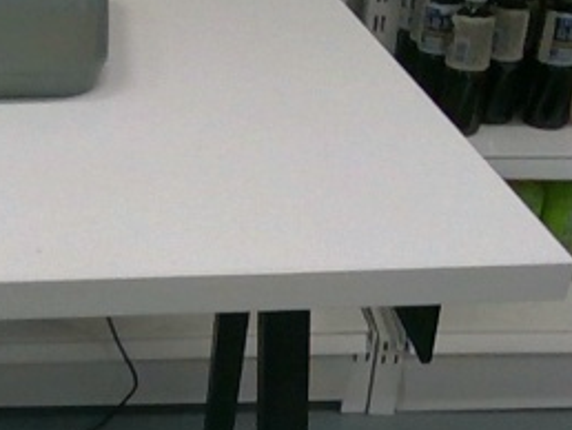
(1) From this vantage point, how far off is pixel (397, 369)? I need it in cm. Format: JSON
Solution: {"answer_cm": 140.7}
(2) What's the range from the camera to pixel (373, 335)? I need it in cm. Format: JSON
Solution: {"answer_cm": 140.2}
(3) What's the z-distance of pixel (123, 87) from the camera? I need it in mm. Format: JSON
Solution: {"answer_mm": 587}
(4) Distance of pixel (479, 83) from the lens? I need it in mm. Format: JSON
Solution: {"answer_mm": 1342}
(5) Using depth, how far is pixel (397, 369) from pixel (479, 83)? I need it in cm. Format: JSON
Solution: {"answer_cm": 44.8}
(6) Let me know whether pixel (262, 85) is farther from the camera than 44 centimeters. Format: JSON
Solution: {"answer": true}
